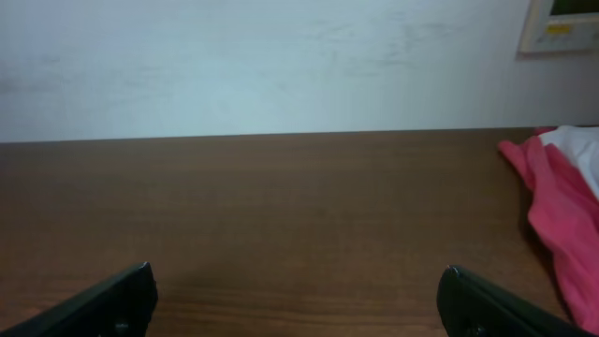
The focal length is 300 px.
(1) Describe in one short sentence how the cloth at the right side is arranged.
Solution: The cloth is loosely draped and rumpled.
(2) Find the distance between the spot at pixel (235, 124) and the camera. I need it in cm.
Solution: approximately 63.7 centimetres
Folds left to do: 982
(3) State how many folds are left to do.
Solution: 982 folds
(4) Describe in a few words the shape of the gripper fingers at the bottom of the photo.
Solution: Long, tapered and angled inward
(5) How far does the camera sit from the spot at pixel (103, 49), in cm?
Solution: approximately 57.7 centimetres
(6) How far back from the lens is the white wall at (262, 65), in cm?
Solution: approximately 57.7 centimetres
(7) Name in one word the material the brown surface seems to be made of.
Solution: Wood
